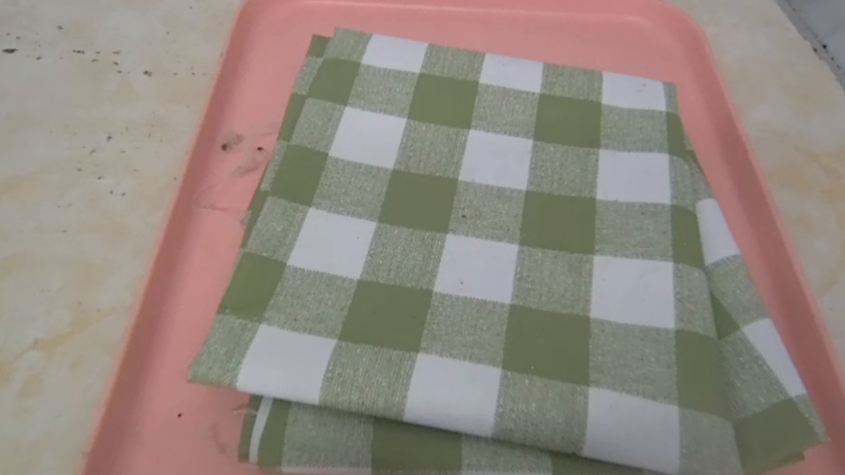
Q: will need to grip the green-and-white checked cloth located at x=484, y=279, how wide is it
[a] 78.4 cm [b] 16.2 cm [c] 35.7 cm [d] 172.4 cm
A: [b] 16.2 cm
